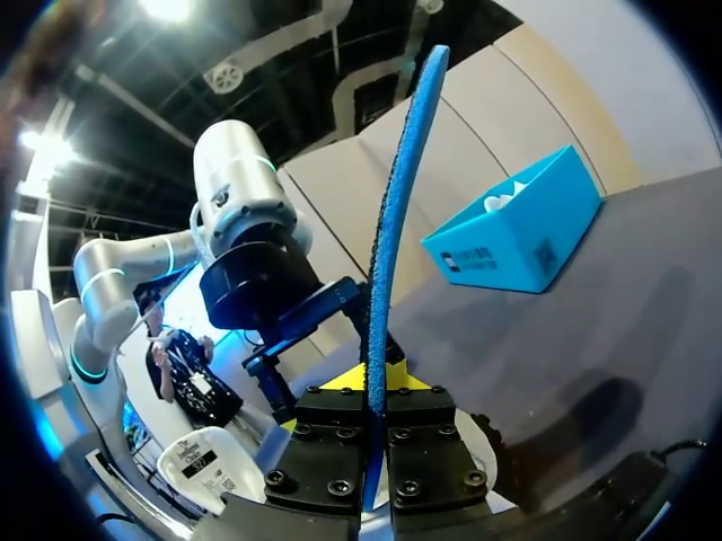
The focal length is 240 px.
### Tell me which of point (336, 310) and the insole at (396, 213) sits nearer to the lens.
The insole at (396, 213).

